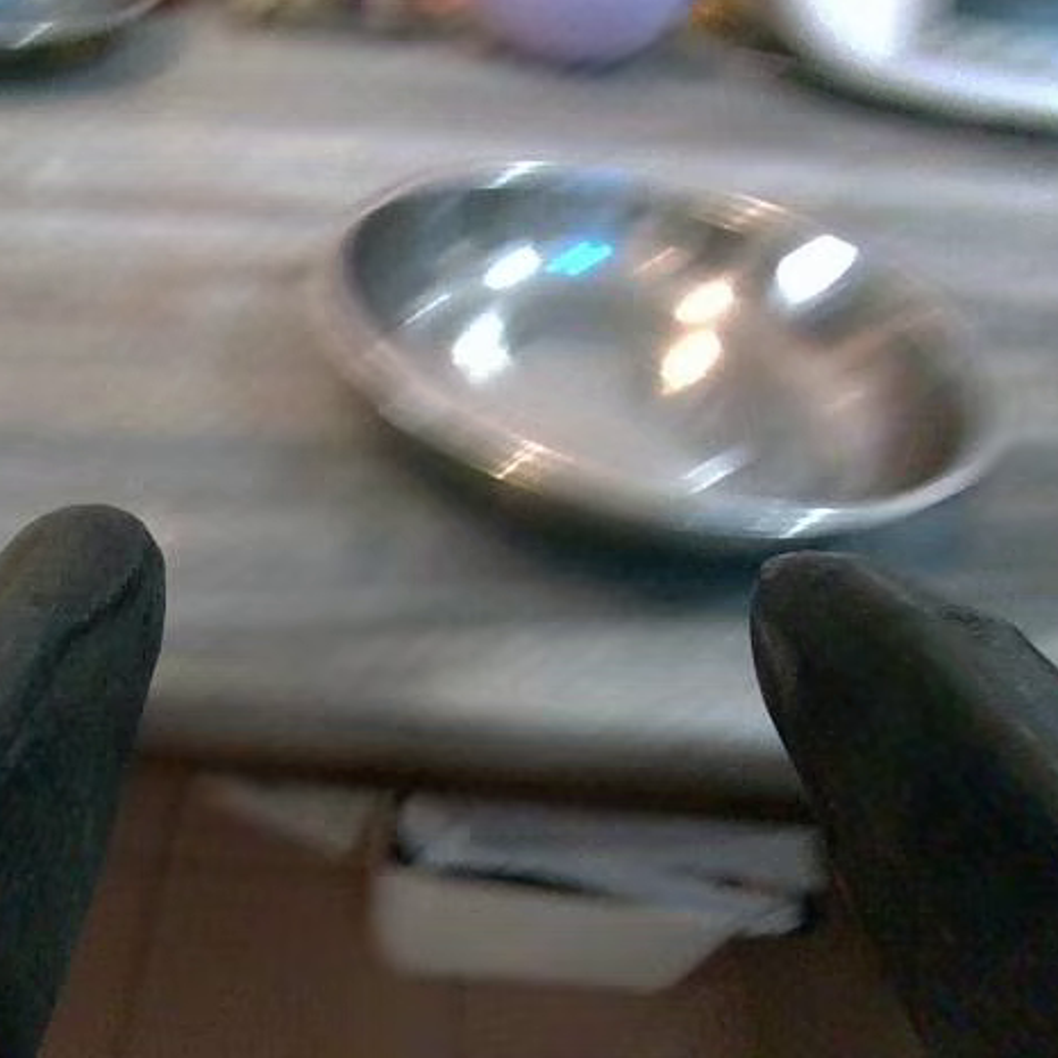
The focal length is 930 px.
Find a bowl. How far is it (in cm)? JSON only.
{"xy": [650, 355], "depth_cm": 25.0}
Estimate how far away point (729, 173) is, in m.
0.381
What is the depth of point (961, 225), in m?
0.367
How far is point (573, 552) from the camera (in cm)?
19.3
